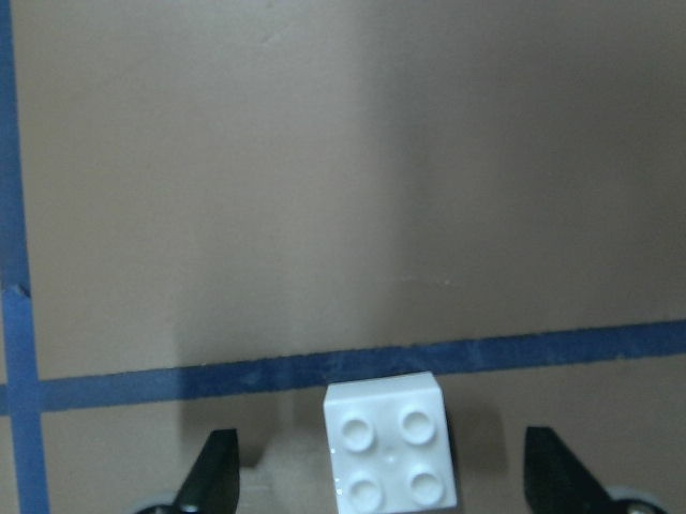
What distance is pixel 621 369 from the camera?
0.509ft

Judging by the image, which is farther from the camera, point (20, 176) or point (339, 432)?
point (20, 176)

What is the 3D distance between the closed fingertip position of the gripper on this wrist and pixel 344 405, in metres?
0.031

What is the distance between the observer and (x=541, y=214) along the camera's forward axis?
0.515 feet

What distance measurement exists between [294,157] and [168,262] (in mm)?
53

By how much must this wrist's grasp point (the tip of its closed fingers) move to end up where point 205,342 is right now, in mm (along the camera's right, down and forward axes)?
(-58, -31, 1)

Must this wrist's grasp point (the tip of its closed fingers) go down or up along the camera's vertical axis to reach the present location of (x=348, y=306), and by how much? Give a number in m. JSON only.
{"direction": "up", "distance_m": 0.042}

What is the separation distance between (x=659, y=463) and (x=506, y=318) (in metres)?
0.065

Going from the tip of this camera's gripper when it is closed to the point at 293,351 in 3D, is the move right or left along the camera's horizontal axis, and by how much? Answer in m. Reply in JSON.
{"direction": "left", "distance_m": 0.029}

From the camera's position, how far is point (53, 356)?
0.535ft

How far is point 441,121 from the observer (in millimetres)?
158

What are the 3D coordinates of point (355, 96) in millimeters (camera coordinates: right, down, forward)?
(2, -51, 160)

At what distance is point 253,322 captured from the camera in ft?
0.526

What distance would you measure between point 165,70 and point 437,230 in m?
0.103

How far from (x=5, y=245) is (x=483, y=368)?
160 mm

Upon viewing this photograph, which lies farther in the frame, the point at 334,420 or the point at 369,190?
the point at 369,190

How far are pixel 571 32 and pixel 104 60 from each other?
152 millimetres

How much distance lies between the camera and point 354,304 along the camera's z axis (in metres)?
0.159

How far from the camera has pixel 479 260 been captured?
157 mm

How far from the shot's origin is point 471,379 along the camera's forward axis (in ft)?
0.515

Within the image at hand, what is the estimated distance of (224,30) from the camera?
0.532 ft

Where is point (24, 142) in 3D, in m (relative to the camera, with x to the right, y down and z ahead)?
(-0.108, -0.038, 0.164)

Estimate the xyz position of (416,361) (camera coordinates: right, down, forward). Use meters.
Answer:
(0.022, 0.033, 0.157)

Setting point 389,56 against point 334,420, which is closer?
point 334,420
